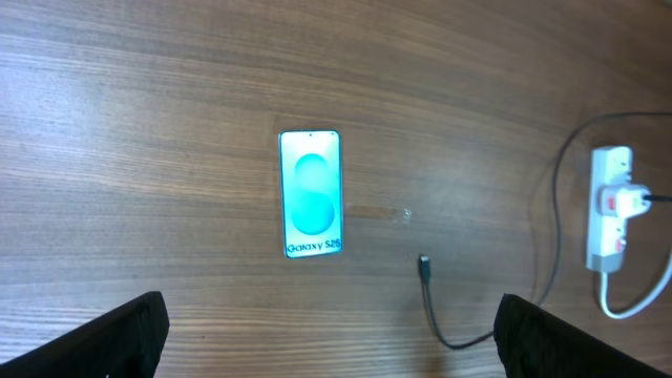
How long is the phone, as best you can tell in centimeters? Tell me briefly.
About 14.5 cm.
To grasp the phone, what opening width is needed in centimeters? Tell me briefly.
I'd estimate 6.9 cm.
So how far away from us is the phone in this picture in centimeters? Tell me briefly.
Approximately 38.8 cm.
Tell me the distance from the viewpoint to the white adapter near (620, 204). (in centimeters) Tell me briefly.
About 49.6 cm.
